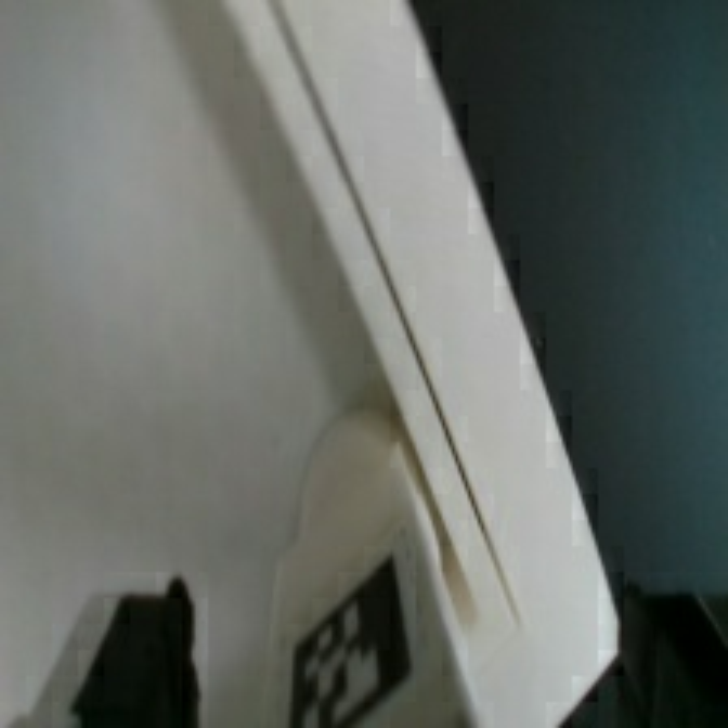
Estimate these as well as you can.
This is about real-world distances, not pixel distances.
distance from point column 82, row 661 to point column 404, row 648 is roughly 45 mm
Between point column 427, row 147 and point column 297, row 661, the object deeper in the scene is point column 427, row 147.
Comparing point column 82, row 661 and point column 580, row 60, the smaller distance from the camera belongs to point column 82, row 661.
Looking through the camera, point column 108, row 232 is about 127 mm away.
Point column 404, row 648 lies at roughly 73 mm from the camera.
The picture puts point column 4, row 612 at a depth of 139 mm.
